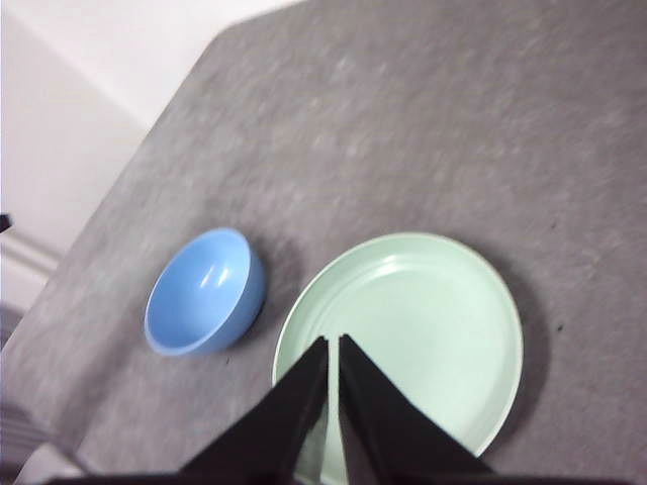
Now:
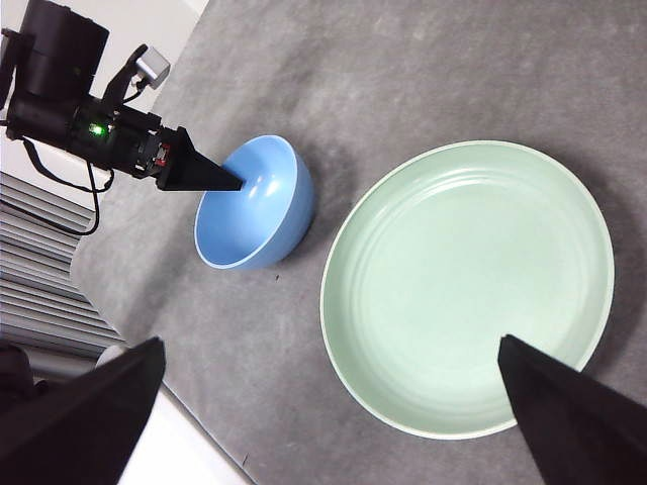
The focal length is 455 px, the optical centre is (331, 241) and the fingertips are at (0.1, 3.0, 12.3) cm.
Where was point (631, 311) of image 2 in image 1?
[539, 370]
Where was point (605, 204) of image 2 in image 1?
[510, 283]
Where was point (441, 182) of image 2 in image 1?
[376, 269]
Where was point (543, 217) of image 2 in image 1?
[463, 296]
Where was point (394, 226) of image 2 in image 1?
[339, 308]
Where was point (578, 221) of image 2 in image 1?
[490, 299]
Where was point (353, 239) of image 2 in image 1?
[303, 320]
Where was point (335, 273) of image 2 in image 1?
[286, 353]
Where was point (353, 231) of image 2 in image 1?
[302, 313]
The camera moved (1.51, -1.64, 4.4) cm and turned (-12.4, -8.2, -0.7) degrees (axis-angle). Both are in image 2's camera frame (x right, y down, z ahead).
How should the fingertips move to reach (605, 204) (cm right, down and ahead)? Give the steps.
Match in image 1: (510, 283)
Lens distortion: small
Corrected for the turn = (510, 283) rotated by (12.4, 8.2, 0.7) degrees = (591, 186)
Shift in y = 186 - 204 = -18 px
Pixels from centre = 186 - 241 = -55 px
Depth = (focal length * move down - pixels from centre * move ahead) / shift = (455 * (-1.64) - (-55) * 4.4) / (-18) = (-746.2 - (-242)) / (-18) = -504.2 / (-18) = 28.0 cm
Right of the camera ≈ 16.7 cm
Down from the camera ≈ -2.2 cm
From the fingertips = (right, down, depth) - fingertips = (16.7, -2.2, 28.0) - (0.1, 3.0, 12.3) = (16.6, -5.2, 15.7) cm
Between the fingers? no
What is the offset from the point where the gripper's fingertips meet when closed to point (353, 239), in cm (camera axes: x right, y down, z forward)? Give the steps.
Match in image 1: (303, 320)
Lens distortion: small
Corrected for the turn = (303, 320) rotated by (12.4, 8.2, 0.7) degrees = (368, 221)
Shift in y = 221 - 239 = -18 px
Pixels from centre = 221 - 241 = -20 px
Depth = (focal length * move down - pixels from centre * move ahead) / shift = (455 * (-1.64) - (-20) * 4.4) / (-18) = (-746.2 - (-88)) / (-18) = -658.2 / (-18) = 36.6 cm
Right of the camera = (x - centre x) * depth / focal length = (353 - 331) * 36.6 / 455 = 1.8 cm
Down from the camera = (y - centre y) * depth / focal length = (239 - 241) * 36.6 / 455 = -0.2 cm
From the fingertips = (right, down, depth) - fingertips = (1.8, -0.2, 36.6) - (0.1, 3.0, 12.3) = (1.7, -3.2, 24.3) cm
Between the fingers? no
